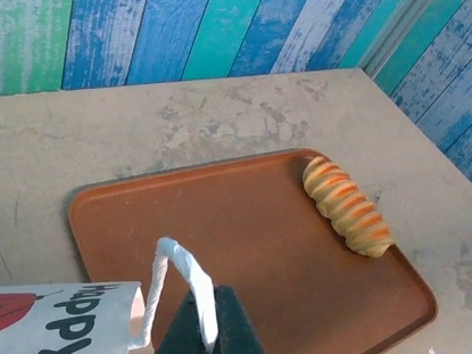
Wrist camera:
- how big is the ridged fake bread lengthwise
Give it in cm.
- 14.1 cm.
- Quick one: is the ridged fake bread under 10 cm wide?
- Yes.
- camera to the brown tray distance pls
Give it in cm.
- 47.9 cm.
